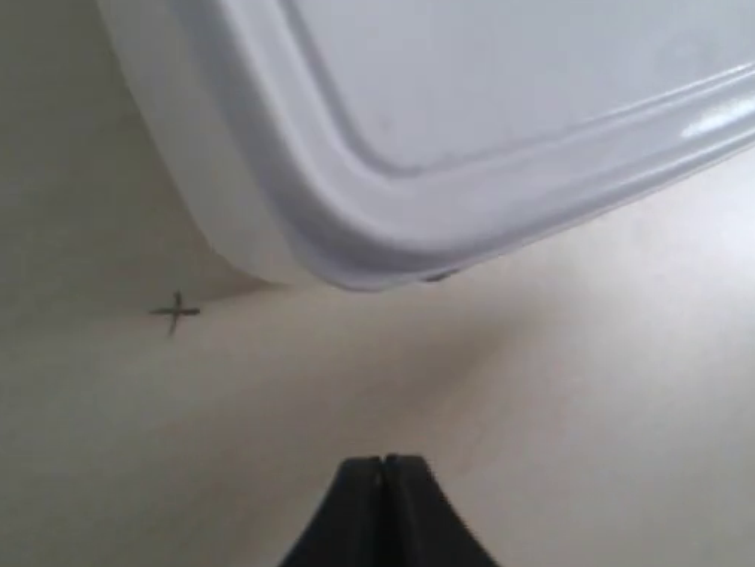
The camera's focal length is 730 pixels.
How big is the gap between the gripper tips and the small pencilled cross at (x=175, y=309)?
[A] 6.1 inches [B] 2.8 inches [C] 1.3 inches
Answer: [B]
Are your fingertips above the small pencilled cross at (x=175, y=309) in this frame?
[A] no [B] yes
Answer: [A]
